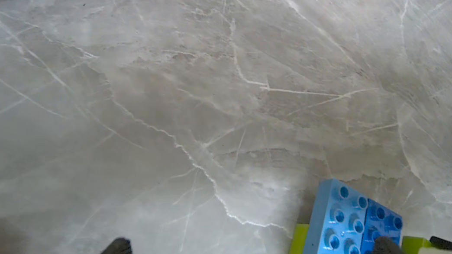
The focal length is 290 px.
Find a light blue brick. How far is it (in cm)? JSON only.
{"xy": [337, 217], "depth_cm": 20.4}
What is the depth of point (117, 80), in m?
0.219
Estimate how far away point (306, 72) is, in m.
0.284
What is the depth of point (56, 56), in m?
0.209
